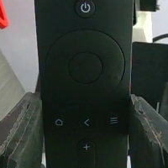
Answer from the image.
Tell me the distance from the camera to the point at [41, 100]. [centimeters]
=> 13.3 cm
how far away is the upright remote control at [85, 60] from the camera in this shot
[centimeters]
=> 13.6 cm
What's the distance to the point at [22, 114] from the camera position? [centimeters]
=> 11.3 cm
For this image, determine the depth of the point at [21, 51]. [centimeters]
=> 81.4 cm
